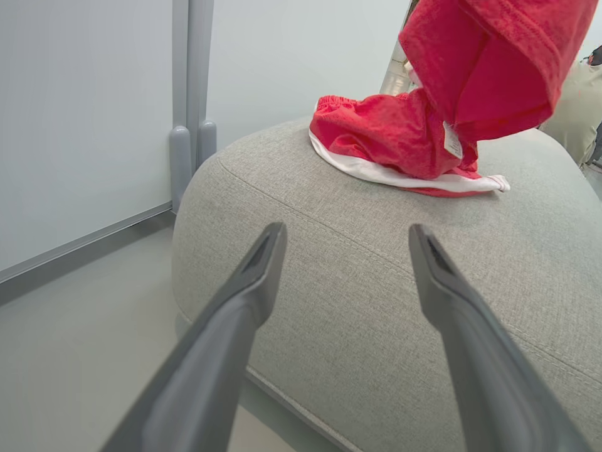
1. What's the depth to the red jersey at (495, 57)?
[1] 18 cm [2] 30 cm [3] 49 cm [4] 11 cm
[1]
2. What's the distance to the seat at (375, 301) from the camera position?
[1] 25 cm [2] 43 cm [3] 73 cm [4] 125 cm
[1]
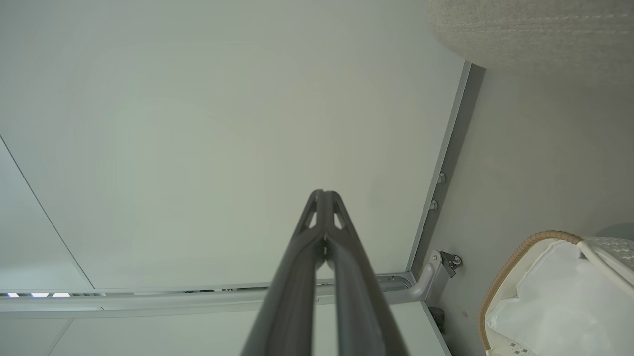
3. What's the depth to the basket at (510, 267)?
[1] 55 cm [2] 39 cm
[2]
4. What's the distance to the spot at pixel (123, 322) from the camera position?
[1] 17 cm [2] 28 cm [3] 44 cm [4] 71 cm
[4]
